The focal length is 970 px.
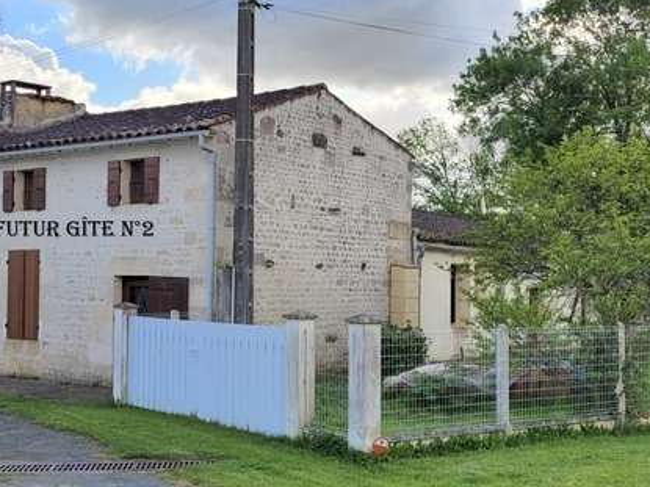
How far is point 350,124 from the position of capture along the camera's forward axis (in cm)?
1739

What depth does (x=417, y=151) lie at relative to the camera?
44201 millimetres

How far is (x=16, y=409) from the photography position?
12.2 metres

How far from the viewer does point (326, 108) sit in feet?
55.5

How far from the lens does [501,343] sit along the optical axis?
9.90 metres

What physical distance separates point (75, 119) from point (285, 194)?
6.78 m

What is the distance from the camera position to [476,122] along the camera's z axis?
1306 inches

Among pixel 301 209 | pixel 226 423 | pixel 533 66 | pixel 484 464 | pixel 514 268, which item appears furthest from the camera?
pixel 533 66

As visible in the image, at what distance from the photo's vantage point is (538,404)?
1028cm

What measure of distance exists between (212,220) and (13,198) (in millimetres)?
4742

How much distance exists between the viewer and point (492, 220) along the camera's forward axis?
45.2 ft

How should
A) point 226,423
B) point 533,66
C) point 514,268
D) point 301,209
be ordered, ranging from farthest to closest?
point 533,66
point 301,209
point 514,268
point 226,423

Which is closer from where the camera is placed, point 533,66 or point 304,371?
point 304,371

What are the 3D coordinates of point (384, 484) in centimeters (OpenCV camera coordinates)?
(48, 197, 798)

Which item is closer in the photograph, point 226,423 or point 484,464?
point 484,464

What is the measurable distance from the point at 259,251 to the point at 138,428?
547cm

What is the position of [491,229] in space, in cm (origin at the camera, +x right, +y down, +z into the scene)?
(229, -20, 1378)

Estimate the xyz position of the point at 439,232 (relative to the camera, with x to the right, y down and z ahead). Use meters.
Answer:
(2.44, -0.24, 21.17)

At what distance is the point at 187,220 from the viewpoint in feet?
49.7

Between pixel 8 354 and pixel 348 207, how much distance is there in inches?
267

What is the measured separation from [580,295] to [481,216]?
8.18 feet

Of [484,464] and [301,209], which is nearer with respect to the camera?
[484,464]

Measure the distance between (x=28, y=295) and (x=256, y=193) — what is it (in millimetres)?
4864
